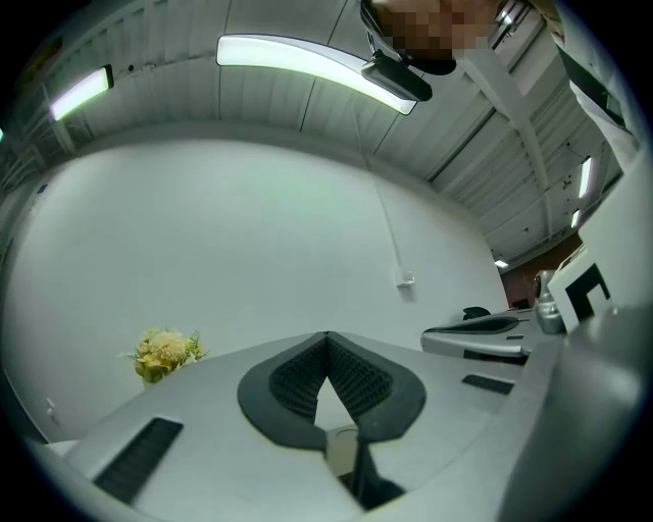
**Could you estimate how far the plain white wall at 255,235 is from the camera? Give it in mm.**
Roughly 570 millimetres.

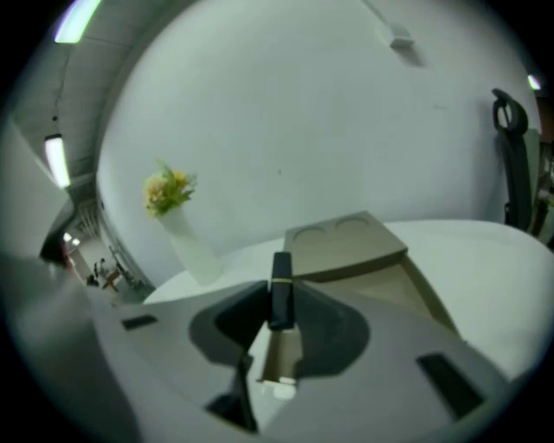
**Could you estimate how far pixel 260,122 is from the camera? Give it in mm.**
Roughly 335 millimetres.

